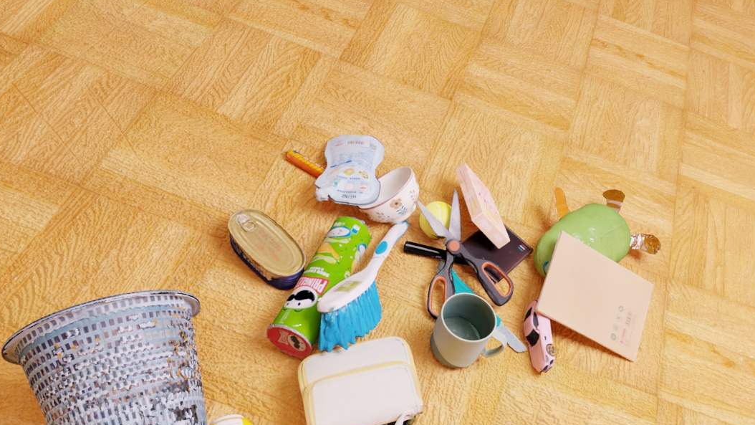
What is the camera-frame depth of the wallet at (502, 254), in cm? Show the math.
Edges: (476, 230), (517, 265)
Physical size across the line of sight ≈ 9.4 cm
Apparent size = √((517 - 476)² + (265 - 230)²) = 54 px
Focal length ≈ 660 px
Distance from the camera = focal length · physical size / apparent size = 660 · 9.4 / 54 = 114.9 cm
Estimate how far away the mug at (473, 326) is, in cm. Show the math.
Edges: (430, 339), (505, 339)
Physical size across the line of sight ≈ 11.5 cm
Apparent size = 505 - 430 = 75 px
Distance from the camera = focal length · physical size / apparent size = 660 · 11.5 / 75 = 101.2 cm
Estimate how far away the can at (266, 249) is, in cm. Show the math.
Edges: (230, 216), (297, 282)
Physical size across the line of sight ≈ 14.9 cm
Apparent size = √((297 - 230)² + (282 - 216)²) = 94 px
Distance from the camera = focal length · physical size / apparent size = 660 · 14.9 / 94 = 104.6 cm
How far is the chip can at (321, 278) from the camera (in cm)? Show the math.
Edges: (356, 218), (283, 352)
Physical size across the line of sight ≈ 23.6 cm
Apparent size = √((356 - 283)² + (352 - 218)²) = 153 px
Distance from the camera = focal length · physical size / apparent size = 660 · 23.6 / 153 = 101.8 cm
